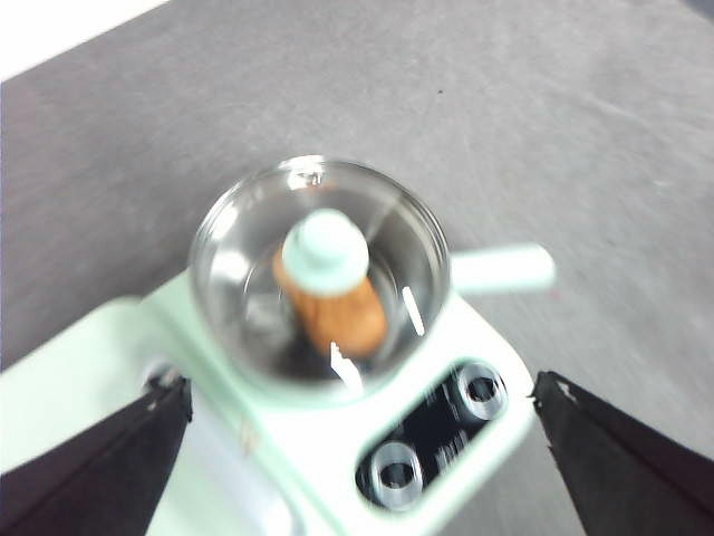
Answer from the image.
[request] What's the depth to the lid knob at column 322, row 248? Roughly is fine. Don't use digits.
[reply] Twenty-seven centimetres.
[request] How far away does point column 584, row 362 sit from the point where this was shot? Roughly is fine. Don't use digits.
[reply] Forty-six centimetres.
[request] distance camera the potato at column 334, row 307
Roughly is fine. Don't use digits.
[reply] Thirty centimetres.
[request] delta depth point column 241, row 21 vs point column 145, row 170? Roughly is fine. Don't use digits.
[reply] Nine centimetres.
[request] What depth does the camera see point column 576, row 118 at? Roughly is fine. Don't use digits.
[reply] Fifty-seven centimetres.
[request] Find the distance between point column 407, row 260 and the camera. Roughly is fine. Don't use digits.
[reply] Thirty-four centimetres.
